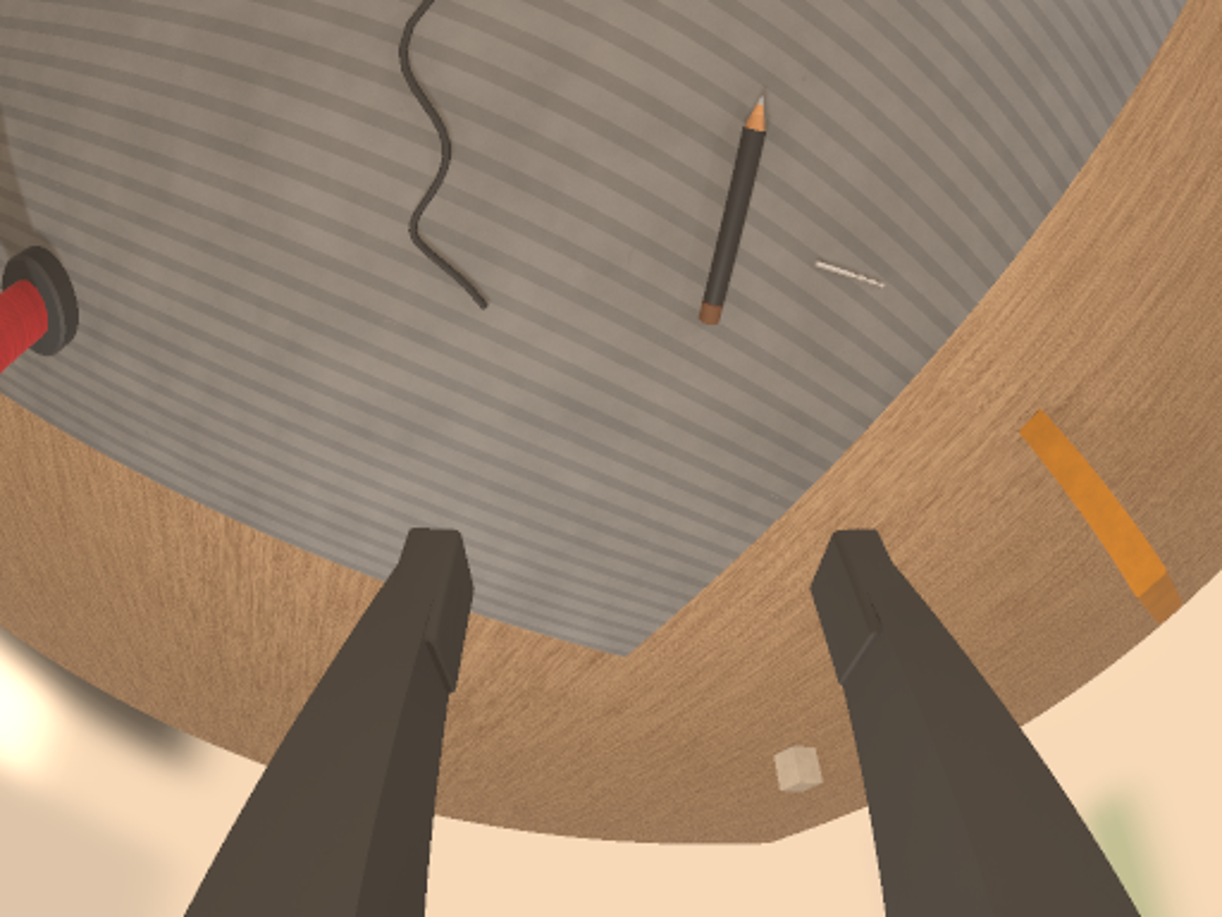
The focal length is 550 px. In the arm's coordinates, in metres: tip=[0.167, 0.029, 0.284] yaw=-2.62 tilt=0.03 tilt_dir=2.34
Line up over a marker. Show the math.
Marker: pixel (733, 216)
Going straight down, the gripper lands at: (615, 227)
Offset right in the image ~ 0.059 m
Offset up in the image ~ 0.012 m
Image right, in the arm's axes = (cos(yaw), sin(yaw)) = (cos(-2.62), sin(-2.62)) = (-0.867, -0.498)
Image up, in the arm's axes = (-sin(yaw), cos(yaw)) = (0.498, -0.867)
Move = offset right * image right + offset up * image up = 0.059 * (-0.867, -0.498) + 0.012 * (0.498, -0.867) = (-0.045, -0.040) m
Goal = tip + move = (0.167, 0.029) + (-0.045, -0.040) = (0.122, -0.011) m
Length of the move = sqrt((-0.045)**2 + (-0.040)**2) = 0.060 m
Lined up to begin with (within 0.02 m)? 0.060 >= 0.02, so no
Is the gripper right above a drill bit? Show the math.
Drill bit: pixel (846, 273)
Going straight down, the gripper lands at: (615, 227)
Offset right in the image ~ 0.133 m
Offset up in the image ~ -0.016 m
Image right, in the arm's axes = (cos(yaw), sin(yaw)) = (cos(-2.62), sin(-2.62)) = (-0.867, -0.498)
Image up, in the arm's axes = (-sin(yaw), cos(yaw)) = (0.498, -0.867)
Move = offset right * image right + offset up * image up = 0.133 * (-0.867, -0.498) + (-0.016) * (0.498, -0.867) = (-0.123, -0.052) m
Goal = tip + move = (0.167, 0.029) + (-0.123, -0.052) = (0.044, -0.023) m
Length of the move = sqrt((-0.123)**2 + (-0.052)**2) = 0.134 m
Lined up (within 0.02 m)? 0.134 >= 0.02, so no
